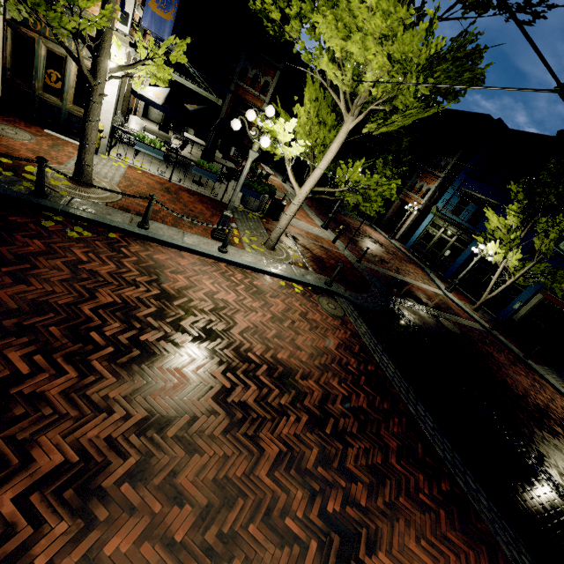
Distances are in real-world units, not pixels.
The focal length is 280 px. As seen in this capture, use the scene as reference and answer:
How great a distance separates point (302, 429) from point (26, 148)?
374 inches

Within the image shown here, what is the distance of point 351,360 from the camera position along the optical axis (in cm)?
662

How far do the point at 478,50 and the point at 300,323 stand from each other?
23.2 ft

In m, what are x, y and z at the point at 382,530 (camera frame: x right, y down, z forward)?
(1.33, 3.27, 3.71)

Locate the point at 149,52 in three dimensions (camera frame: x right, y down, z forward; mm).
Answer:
(-3195, -5530, 6793)

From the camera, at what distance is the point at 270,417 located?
14.1 feet

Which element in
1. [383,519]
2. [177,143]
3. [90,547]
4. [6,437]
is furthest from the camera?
[177,143]

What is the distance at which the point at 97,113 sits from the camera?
253 inches

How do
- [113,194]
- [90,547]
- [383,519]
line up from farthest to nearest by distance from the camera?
[113,194], [383,519], [90,547]

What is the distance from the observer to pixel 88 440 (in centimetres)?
300

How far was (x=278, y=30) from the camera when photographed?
21.3 feet

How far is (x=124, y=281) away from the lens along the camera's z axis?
17.1ft

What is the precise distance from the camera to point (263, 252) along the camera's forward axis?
29.7ft

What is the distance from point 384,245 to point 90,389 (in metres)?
22.0

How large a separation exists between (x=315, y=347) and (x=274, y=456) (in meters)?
2.83

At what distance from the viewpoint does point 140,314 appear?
4750 mm

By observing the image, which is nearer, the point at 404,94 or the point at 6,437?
the point at 6,437

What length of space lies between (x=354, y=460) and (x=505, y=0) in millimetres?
5464

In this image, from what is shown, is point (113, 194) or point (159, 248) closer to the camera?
point (159, 248)

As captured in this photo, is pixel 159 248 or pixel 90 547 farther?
pixel 159 248

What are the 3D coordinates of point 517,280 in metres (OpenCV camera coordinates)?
(13.38, -0.08, 16.00)

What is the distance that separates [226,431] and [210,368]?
3.38 feet

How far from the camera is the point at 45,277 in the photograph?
175 inches
